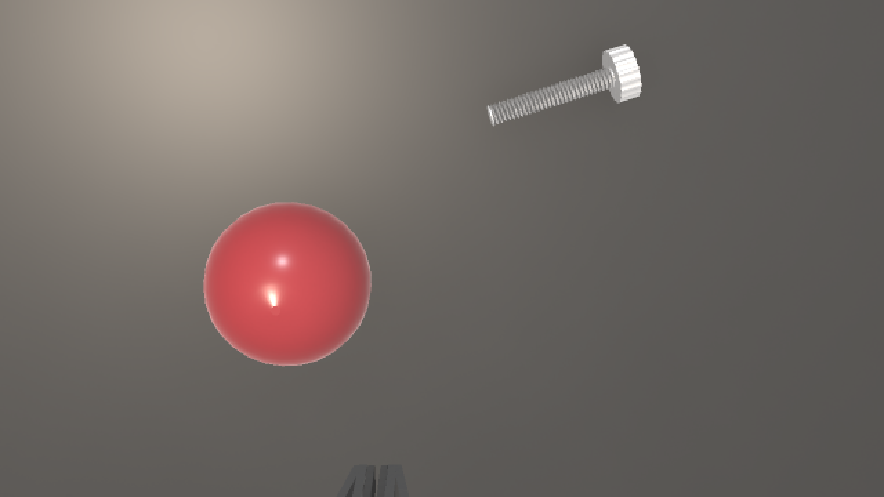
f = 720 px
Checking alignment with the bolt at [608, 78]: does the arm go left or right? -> right
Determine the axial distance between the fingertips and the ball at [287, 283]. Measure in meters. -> approx. 0.043 m
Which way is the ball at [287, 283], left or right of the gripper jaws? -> left
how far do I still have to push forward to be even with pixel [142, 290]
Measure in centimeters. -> approx. 8.3 cm
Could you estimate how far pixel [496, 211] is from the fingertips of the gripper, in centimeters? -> approx. 9.7 cm
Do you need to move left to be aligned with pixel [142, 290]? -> yes
